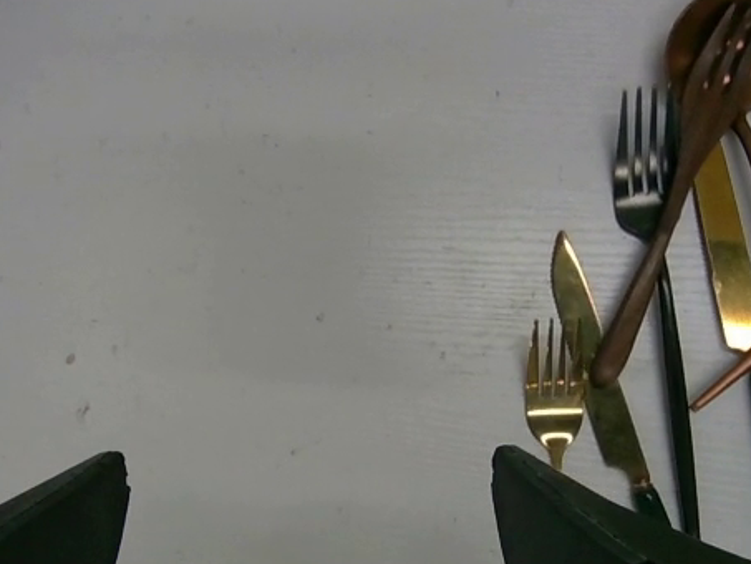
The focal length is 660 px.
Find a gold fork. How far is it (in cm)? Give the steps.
Pixel: (554, 397)
Edges: (525, 391), (585, 396)
Size in pixels = sqrt((585 - 525)**2 + (396 - 391)**2) = 60 px
Physical size ~ 2.5 cm
Depth = focal length * physical size / size in pixels = 660 * 2.5 / 60 = 27.5 cm
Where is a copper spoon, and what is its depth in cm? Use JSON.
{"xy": [717, 0], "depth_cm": 26.6}
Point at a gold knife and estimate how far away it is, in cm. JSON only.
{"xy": [717, 203], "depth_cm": 27.5}
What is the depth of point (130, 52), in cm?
33.1
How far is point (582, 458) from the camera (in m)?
0.282
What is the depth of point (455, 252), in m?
0.297
